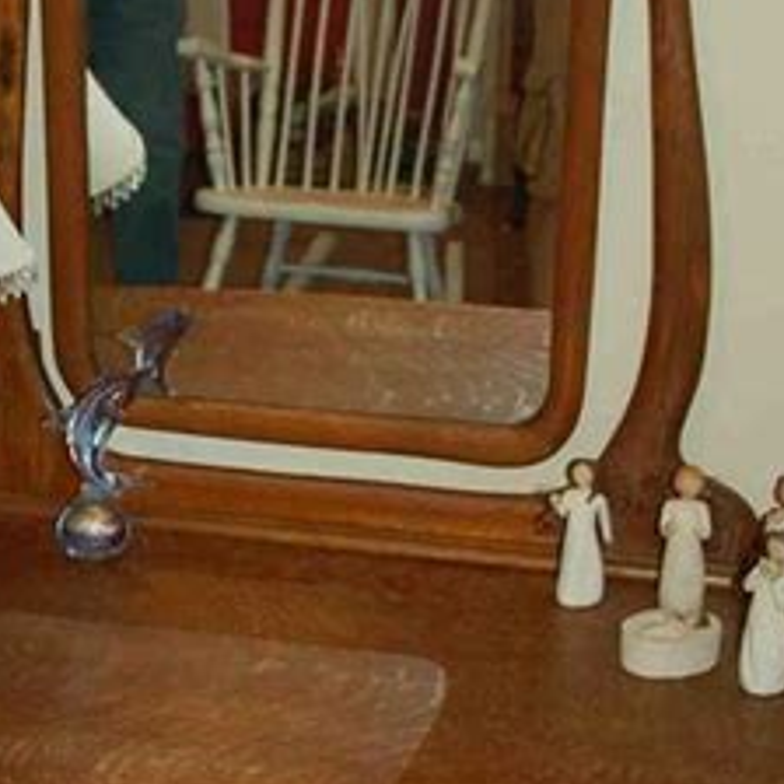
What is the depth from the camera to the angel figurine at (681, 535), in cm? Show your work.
Edge pixels: (686, 464), (681, 619)
Actual size across the view ≈ 14.0 cm
Size in pixels = sqrt((686 - 681)^2 + (619 - 464)^2) = 155 px
Focal length ≈ 1820 px
Depth = focal length * actual size / size in pixels = 1820 * 14.0 / 155 = 164.4 cm
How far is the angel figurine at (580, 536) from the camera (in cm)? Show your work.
Edge pixels: (577, 459), (586, 610)
Actual size across the view ≈ 14.4 cm
Size in pixels = sqrt((586 - 577)^2 + (610 - 459)^2) = 151 px
Depth = focal length * actual size / size in pixels = 1820 * 14.4 / 151 = 173.6 cm
